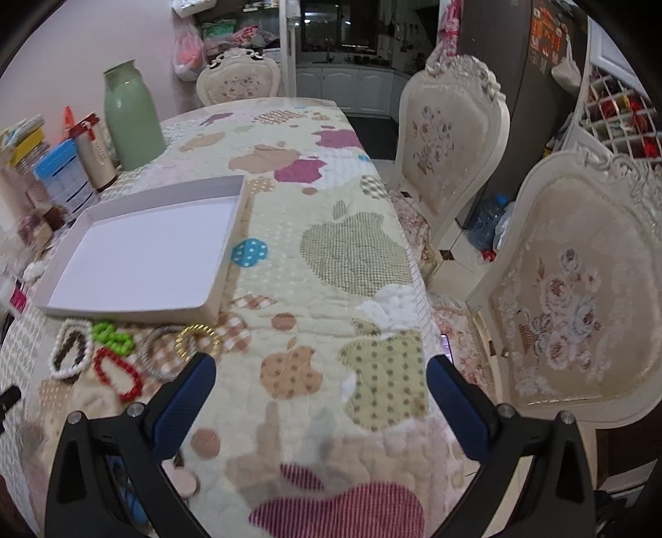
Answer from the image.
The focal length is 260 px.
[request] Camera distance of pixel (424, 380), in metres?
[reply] 0.184 metres.
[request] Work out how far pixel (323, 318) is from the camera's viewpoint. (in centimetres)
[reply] 22.1 centimetres.
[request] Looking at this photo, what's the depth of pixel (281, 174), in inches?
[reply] 14.5 inches.
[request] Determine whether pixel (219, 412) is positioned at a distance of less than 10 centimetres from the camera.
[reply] No.
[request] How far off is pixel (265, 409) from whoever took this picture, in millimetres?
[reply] 174 millimetres.
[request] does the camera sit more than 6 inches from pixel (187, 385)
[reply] No.
